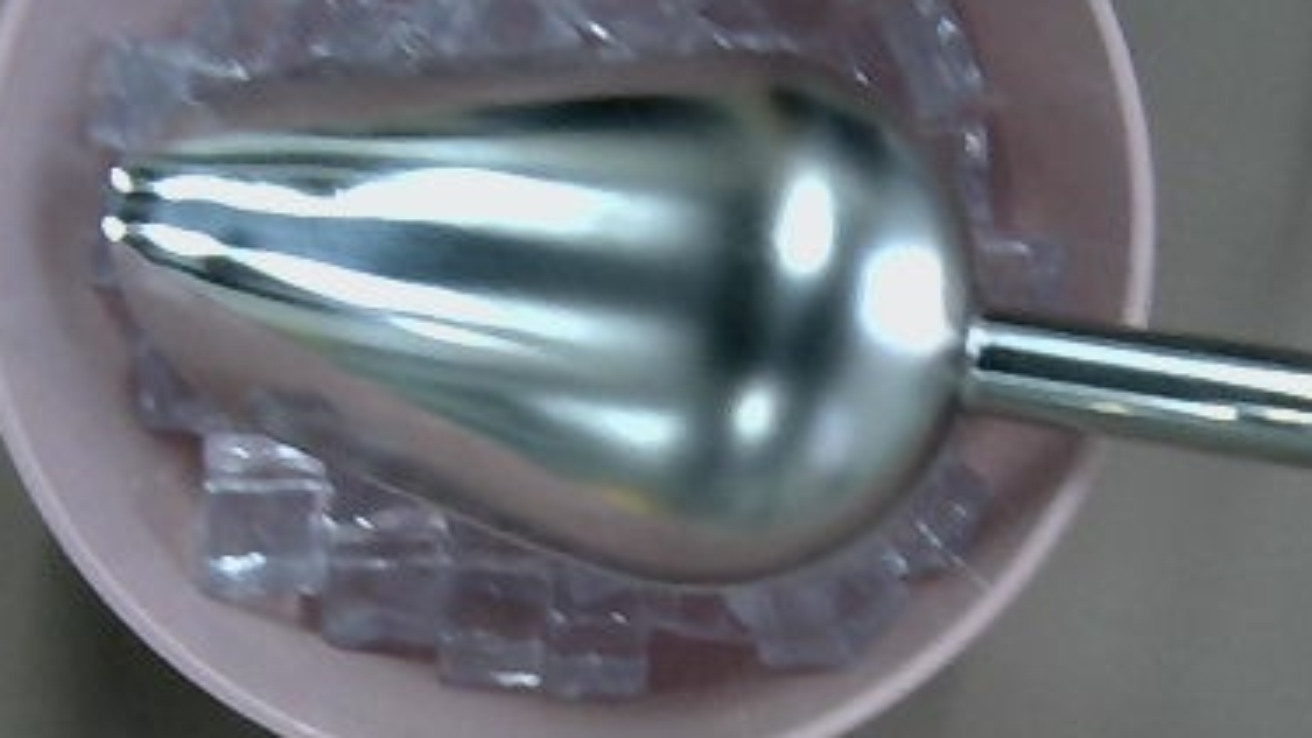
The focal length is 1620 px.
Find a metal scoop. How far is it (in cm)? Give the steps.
Position in the image: (649, 316)
Endpoints: (836, 87), (855, 534)
Size in pixels = √((855 − 836)² + (534 − 87)²) = 447 px
Physical size ≈ 7.4 cm
Depth = focal length × physical size / size in pixels = 1620 × 7.4 / 447 = 26.8 cm
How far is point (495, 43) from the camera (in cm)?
30.7
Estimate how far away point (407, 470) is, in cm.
29.1
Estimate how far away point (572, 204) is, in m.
0.261
